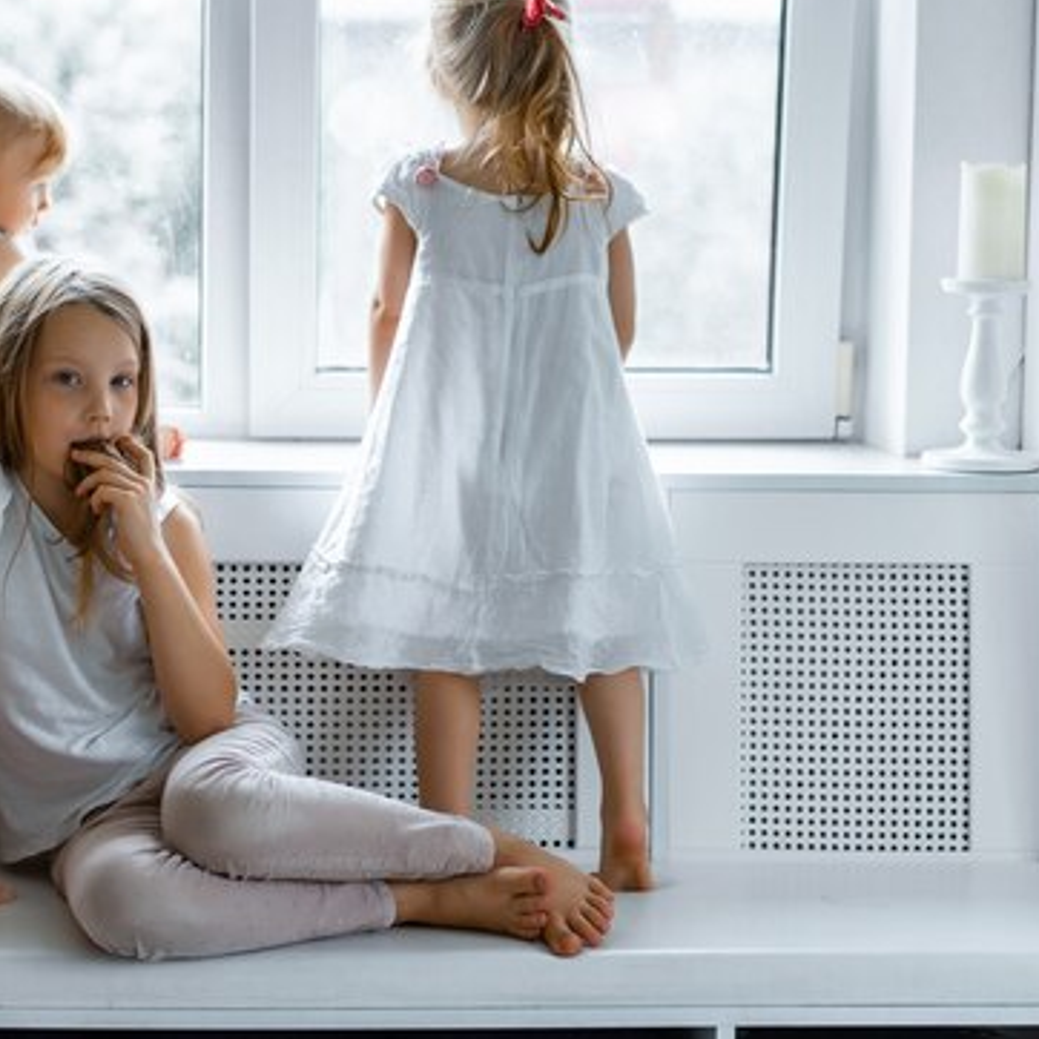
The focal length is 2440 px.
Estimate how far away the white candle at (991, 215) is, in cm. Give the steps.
Edge pixels: (994, 162), (991, 283)
True span ≈ 13.5 cm
Span in pixels = √((994 - 991)² + (283 - 162)²) = 121 px
Depth = focal length × true span / span in pixels = 2440 × 13.5 / 121 = 272.2 cm
